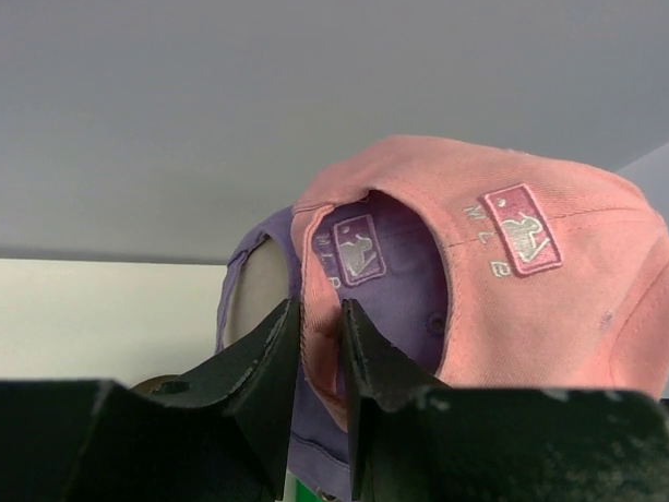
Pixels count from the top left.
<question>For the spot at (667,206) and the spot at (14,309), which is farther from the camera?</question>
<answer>spot at (667,206)</answer>
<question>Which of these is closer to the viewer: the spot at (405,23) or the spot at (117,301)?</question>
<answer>spot at (405,23)</answer>
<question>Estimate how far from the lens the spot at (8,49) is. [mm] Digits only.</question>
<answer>284</answer>
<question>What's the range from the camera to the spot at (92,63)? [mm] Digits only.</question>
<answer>306</answer>
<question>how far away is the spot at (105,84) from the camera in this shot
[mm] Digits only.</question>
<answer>324</answer>
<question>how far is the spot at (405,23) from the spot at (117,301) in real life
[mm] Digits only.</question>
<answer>429</answer>
